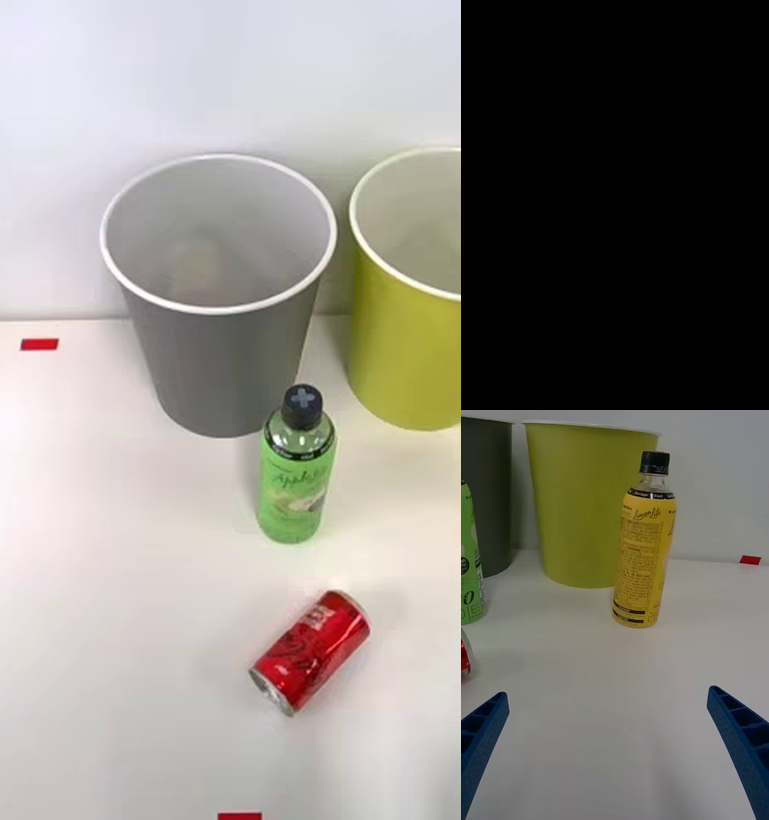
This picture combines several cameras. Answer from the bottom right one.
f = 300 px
[INFO] the yellow-orange bottle located at <643, 542> depth estimate: 33.1 centimeters
[INFO] Euclidean point <511, 776>–the light green bin located at <583, 500>: 33.7 centimeters
[INFO] the light green bin located at <583, 500>/point <488, 706> closer to camera: Point <488, 706>
[INFO] farther object (point <613, 433> | point <511, 776>): Point <613, 433>
[INFO] closer one (point <484, 679>, point <669, 767>): Point <669, 767>
[INFO] further back: point <742, 818> or point <640, 440>: Point <640, 440>
[INFO] line length point <484, 679> to the yellow-orange bottle located at <643, 542>: 21.9 centimeters
